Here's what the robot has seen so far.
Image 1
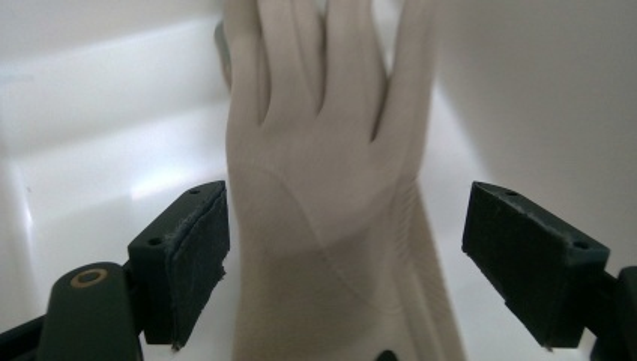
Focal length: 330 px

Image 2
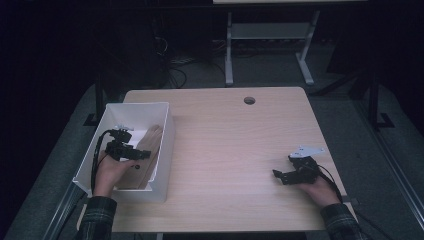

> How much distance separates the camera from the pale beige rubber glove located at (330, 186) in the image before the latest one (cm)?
15.8
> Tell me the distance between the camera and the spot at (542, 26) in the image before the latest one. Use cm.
20.2
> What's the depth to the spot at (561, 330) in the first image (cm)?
6.6
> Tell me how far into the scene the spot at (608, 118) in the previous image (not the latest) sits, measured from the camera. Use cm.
19.0
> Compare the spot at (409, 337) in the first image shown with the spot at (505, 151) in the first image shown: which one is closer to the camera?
spot at (409, 337) in the first image shown
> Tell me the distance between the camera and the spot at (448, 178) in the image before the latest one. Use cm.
16.9
